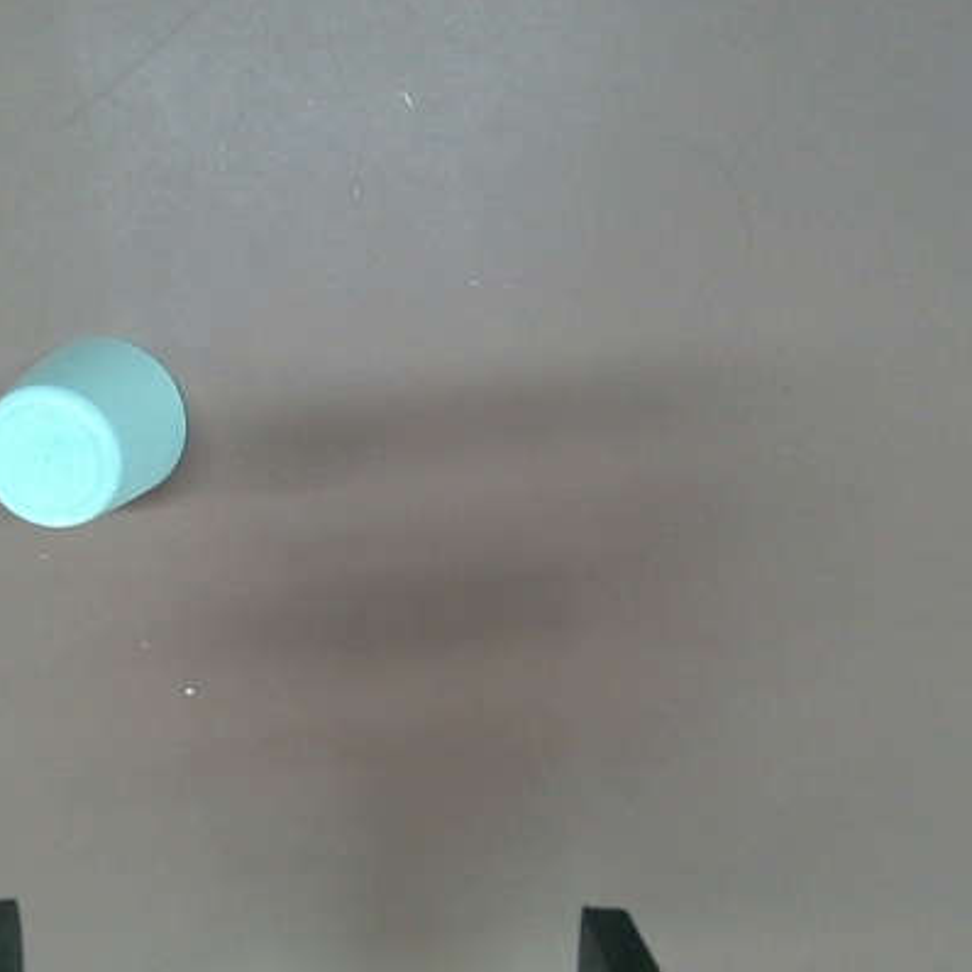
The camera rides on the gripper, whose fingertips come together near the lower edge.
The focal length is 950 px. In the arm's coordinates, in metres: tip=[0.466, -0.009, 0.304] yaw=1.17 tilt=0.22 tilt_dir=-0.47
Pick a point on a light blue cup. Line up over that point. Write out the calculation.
Light blue cup: at (86, 433)
Spot straight below the gripper: (353, 497)
Gap right in the picture ~ -0.099 m
Gap up in the picture ~ 0.047 m
Picture right, in the arm's axes = (cos(yaw), sin(yaw)) = (cos(1.17), sin(1.17)) = (0.390, 0.921)
Picture up, in the arm's axes = (-sin(yaw), cos(yaw)) = (-0.921, 0.390)
Move = gap right * picture right + gap up * picture up = -0.099 * (0.390, 0.921) + 0.047 * (-0.921, 0.390) = (-0.082, -0.073) m
New position = tip + move = (0.466, -0.009) + (-0.082, -0.073) = (0.384, -0.082) m
Length of the move = sqrt((-0.082)**2 + (-0.073)**2) = 0.110 m
Lined up already (within 0.02 m)? 0.110 >= 0.02, so no
